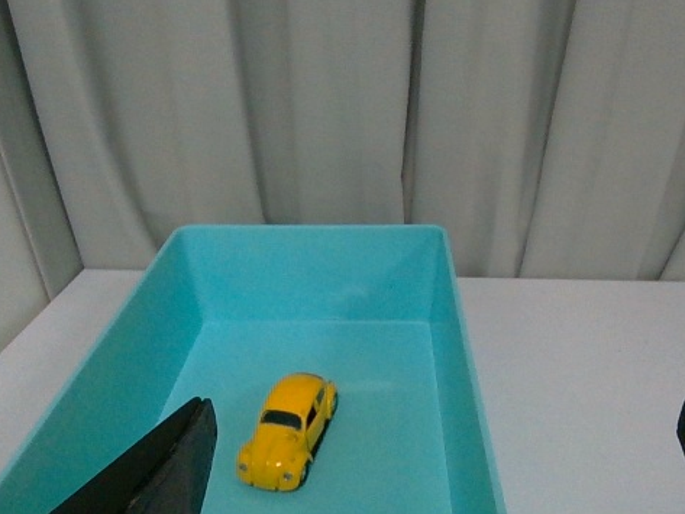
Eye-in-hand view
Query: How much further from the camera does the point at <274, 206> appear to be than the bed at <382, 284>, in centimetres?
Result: not in the image
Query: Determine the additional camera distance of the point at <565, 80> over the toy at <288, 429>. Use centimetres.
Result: 10.9 centimeters
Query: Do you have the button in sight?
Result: no
